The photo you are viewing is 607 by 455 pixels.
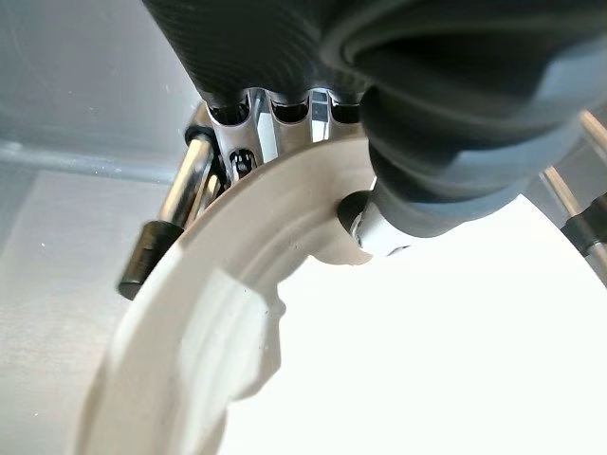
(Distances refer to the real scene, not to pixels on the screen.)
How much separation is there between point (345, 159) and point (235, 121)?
4.4 cm

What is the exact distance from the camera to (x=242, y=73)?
0.09 m

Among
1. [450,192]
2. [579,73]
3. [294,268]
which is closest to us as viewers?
[579,73]

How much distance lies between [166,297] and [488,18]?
9.6 cm

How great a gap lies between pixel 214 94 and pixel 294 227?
54mm

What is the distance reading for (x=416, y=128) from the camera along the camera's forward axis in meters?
0.06

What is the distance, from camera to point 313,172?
117 millimetres

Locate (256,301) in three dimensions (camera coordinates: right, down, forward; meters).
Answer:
(-0.021, 0.023, 0.117)

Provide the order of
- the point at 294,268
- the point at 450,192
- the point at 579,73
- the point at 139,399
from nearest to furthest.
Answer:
the point at 579,73
the point at 450,192
the point at 139,399
the point at 294,268

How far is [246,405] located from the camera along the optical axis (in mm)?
116

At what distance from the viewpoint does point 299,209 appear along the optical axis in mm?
119

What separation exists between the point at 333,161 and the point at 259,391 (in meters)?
0.10

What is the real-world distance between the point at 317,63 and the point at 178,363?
10.0cm

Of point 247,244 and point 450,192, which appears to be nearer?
point 450,192

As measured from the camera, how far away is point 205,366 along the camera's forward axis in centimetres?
10.7

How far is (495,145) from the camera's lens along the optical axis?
2.01 inches

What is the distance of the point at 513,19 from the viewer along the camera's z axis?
0.04m

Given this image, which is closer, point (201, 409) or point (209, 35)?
point (209, 35)

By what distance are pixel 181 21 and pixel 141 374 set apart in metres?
0.09

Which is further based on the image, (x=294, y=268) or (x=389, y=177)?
(x=294, y=268)

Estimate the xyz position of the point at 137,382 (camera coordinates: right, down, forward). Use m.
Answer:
(-0.050, 0.040, 0.087)

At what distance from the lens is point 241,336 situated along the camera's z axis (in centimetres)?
11.5

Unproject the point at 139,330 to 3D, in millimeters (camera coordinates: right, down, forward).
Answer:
(-49, 25, 87)
